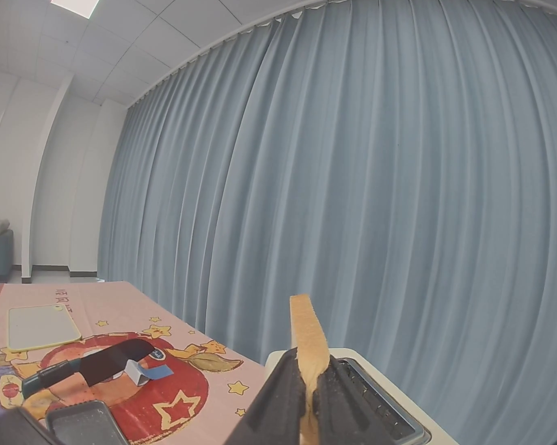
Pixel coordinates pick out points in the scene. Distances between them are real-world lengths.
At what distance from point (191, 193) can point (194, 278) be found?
1.959 feet

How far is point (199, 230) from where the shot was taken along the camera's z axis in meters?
1.361

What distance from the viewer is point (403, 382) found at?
24.83 inches

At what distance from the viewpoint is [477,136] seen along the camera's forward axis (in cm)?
60.3

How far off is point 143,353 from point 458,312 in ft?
3.234

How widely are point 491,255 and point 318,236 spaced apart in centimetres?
71.5

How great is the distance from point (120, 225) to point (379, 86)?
113.58 inches

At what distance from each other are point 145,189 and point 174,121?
2.343 feet

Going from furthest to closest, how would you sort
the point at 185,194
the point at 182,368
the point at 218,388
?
the point at 185,194 > the point at 182,368 > the point at 218,388

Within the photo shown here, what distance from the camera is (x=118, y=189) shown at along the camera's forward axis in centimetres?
256.9

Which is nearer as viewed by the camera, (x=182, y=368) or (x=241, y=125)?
(x=182, y=368)

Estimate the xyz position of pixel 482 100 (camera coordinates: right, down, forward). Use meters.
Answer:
(0.854, -0.573, 0.594)

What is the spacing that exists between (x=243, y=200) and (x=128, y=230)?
1726 mm

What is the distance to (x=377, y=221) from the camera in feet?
2.609

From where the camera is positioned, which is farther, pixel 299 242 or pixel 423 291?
pixel 299 242

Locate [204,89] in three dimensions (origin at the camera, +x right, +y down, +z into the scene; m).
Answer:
(-0.680, -1.180, 1.702)

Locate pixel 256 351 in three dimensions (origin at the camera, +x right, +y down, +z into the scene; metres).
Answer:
(-0.140, 0.714, 1.059)

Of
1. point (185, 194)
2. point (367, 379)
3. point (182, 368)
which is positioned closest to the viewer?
point (367, 379)

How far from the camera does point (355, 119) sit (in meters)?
0.932

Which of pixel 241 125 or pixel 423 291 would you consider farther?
pixel 241 125

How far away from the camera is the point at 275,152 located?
3.760 ft

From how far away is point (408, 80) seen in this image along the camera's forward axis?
0.794m

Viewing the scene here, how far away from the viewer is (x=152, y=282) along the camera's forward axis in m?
1.703
